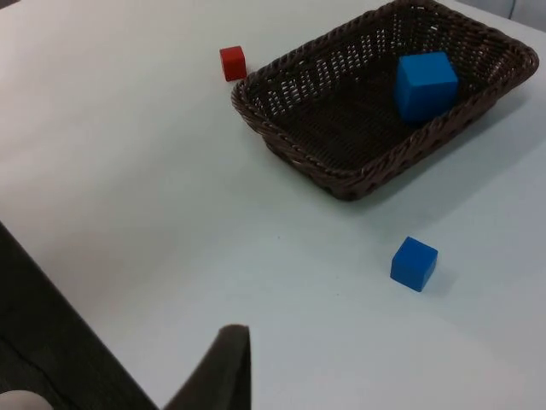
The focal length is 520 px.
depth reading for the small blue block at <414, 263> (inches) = 17
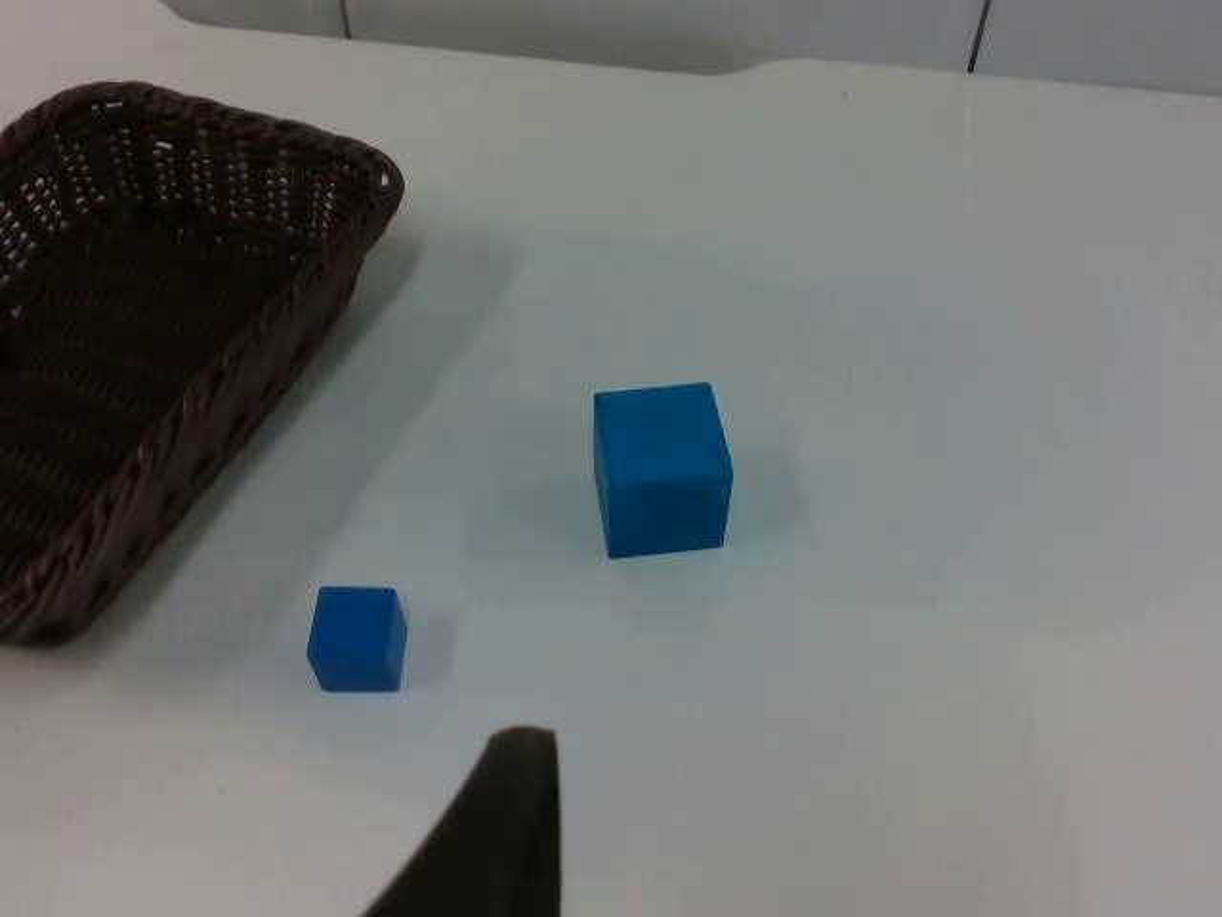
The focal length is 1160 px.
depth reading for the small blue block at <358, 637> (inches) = 17
